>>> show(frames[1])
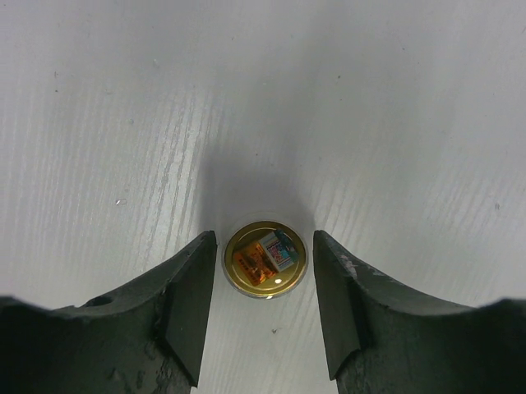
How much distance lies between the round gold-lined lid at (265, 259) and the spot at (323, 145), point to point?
5.9 centimetres
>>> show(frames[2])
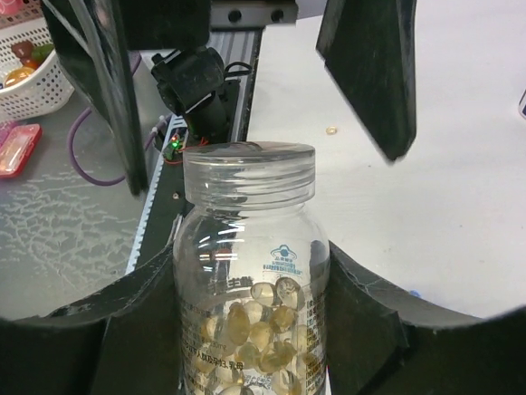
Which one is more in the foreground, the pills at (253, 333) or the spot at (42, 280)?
The pills at (253, 333)
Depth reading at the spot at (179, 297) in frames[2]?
10.3 centimetres
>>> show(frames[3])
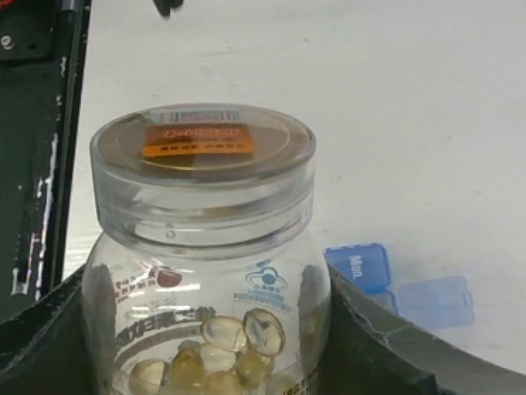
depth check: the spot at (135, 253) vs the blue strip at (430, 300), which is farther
The blue strip at (430, 300)
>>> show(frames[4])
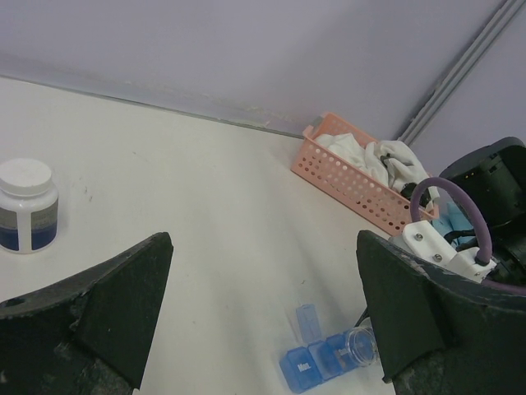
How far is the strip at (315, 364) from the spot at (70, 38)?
60.0 centimetres
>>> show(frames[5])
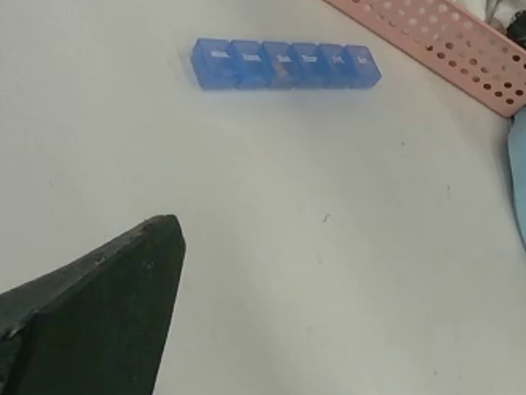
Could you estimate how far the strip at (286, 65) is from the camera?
51.0 centimetres
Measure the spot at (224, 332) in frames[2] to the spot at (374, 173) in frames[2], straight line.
39.3 centimetres
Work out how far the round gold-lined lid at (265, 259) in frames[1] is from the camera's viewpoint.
14.7 centimetres
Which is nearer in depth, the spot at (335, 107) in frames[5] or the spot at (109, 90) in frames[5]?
The spot at (109, 90) in frames[5]
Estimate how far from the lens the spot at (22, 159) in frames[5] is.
40.4 centimetres
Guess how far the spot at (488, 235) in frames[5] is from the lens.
52.6 centimetres
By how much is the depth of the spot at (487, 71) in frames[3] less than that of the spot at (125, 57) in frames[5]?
6.9 centimetres
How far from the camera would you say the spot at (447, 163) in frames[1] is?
15.4 centimetres
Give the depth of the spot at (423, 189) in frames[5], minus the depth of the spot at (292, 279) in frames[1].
37.5 centimetres
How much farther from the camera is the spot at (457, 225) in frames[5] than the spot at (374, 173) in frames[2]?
7.0 centimetres
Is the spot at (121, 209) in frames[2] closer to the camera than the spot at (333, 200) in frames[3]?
No
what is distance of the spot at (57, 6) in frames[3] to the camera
43.7 centimetres
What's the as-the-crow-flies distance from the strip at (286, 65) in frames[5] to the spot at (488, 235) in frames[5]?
23.1 centimetres
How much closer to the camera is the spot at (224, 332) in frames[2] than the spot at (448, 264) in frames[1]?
7.3 centimetres
